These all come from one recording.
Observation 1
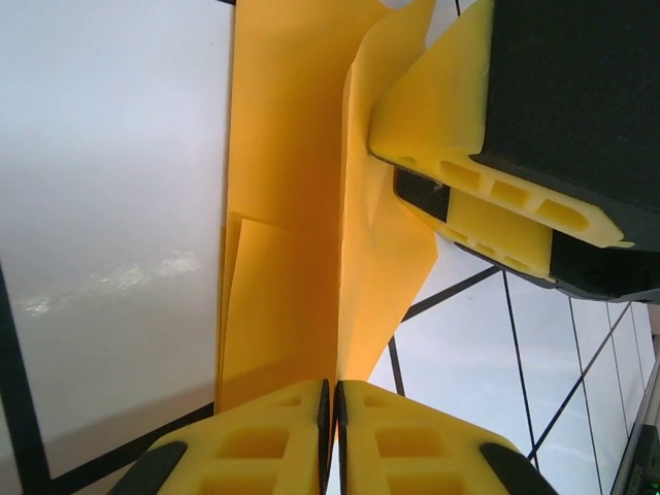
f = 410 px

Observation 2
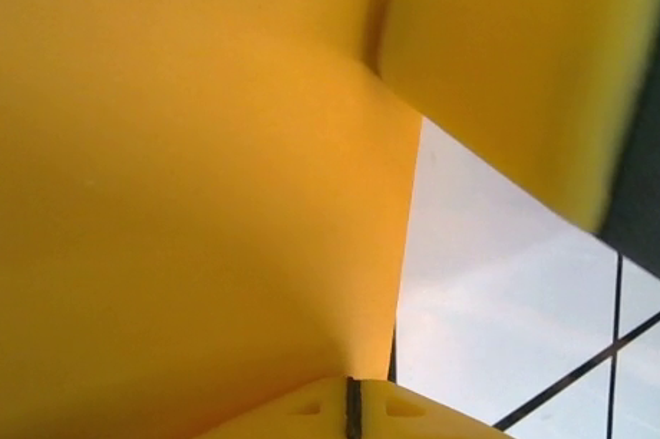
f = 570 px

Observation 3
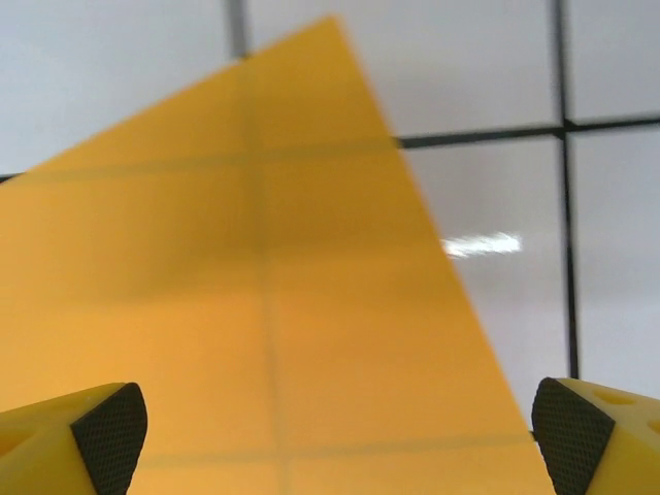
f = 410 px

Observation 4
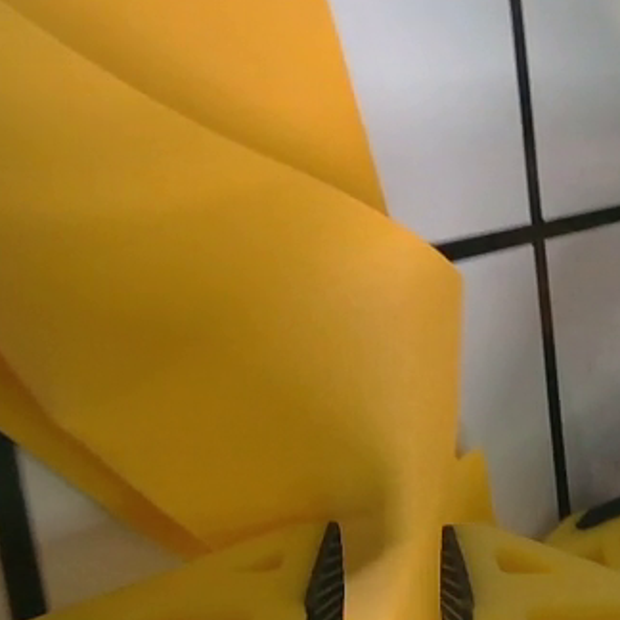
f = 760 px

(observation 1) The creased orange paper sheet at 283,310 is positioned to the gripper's left.
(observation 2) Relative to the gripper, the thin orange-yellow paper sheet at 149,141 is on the left.
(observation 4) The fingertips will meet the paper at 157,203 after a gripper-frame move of 2.2 cm left, 4.7 cm up and 0.2 cm back.
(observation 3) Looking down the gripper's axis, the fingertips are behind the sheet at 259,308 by 4.4 cm.
